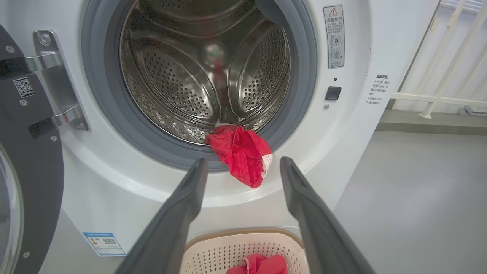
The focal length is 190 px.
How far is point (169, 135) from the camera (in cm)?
38.3
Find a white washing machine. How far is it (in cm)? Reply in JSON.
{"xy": [354, 125], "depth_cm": 30.5}
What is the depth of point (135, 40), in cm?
48.9
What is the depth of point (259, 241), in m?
0.44
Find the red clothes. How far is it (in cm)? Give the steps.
Position in the image: (242, 152)
Opposite edges: (228, 166), (254, 132)
Size in the image = sqrt((254 - 228)^2 + (166 - 132)^2) = 43 px
Physical size: about 7.2 cm
Distance = focal length * physical size / size in the image = 190 * 7.2 / 43 = 31.8 cm
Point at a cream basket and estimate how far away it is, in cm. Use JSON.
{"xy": [229, 246], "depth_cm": 42.9}
